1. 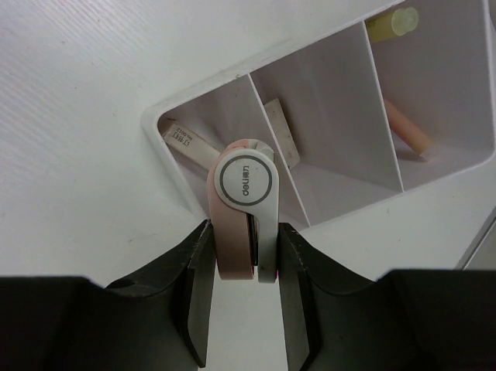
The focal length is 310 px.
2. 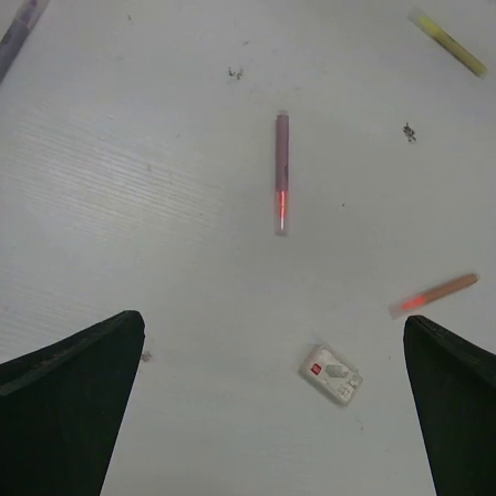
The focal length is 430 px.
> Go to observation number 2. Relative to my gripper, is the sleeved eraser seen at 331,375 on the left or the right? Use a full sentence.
Compared with the jaws, the sleeved eraser seen at 331,375 is off to the right.
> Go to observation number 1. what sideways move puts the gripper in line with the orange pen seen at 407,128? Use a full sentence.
The side offset from the fingertips to the orange pen seen at 407,128 works out to 9.9 centimeters to the right.
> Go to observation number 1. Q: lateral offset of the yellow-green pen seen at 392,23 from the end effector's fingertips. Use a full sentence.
Relative to the jaws, the side-to-side position of the yellow-green pen seen at 392,23 is 6.6 centimeters to the right.
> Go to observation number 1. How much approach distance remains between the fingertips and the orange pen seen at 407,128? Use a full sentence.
The forward offset of the orange pen seen at 407,128 from the gripper's fingertips along the gripper's pointing direction is 6.7 centimeters.
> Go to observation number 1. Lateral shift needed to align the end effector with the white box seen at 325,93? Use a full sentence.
The left/right displacement of the white box seen at 325,93 relative to the tool tip is 4.7 centimeters to the right.
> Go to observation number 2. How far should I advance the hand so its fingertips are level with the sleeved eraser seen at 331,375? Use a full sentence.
The fingertips would draw level with the sleeved eraser seen at 331,375 after a forward move of 9.6 centimeters.
